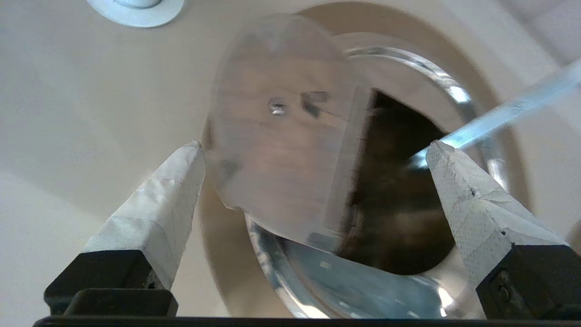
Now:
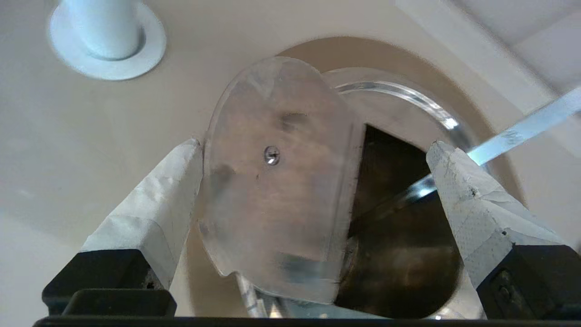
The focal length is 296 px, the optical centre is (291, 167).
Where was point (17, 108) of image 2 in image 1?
[52, 47]
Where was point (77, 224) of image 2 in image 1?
[105, 155]
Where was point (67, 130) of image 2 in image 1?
[96, 70]
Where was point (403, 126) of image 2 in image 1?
[409, 92]
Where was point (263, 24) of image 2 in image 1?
out of view
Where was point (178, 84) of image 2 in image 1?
[197, 35]
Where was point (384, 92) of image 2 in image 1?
[392, 58]
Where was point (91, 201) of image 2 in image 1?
[117, 137]
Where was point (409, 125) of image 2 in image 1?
[415, 91]
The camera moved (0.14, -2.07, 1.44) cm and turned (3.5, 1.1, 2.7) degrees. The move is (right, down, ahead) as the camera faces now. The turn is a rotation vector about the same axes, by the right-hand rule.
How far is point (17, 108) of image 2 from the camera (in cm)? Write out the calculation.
Match in image 1: (52, 47)
Lens distortion: small
Without the rotation = (52, 47) rotated by (-3.5, -1.1, -2.7) degrees = (43, 77)
Disparity in y = 77 - 108 = -31 px
Pixels from centre = 77 - 167 = -90 px
Depth = (focal length * move down - pixels from centre * move ahead) / disparity = (296 * (-2.07) - (-90) * 1.44) / (-31) = (-612.72 - (-129.6)) / (-31) = -483.12 / (-31) = 15.6 cm
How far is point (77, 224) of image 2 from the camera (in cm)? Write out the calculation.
Match in image 1: (105, 155)
Lens distortion: small
Without the rotation = (105, 155) rotated by (-3.5, -1.1, -2.7) degrees = (97, 182)
Disparity in y = 182 - 224 = -42 px
Pixels from centre = 182 - 167 = 15 px
Depth = (focal length * move down - pixels from centre * move ahead) / disparity = (296 * (-2.07) - 15 * 1.44) / (-42) = (-612.72 - 21.6) / (-42) = -634.32 / (-42) = 15.1 cm
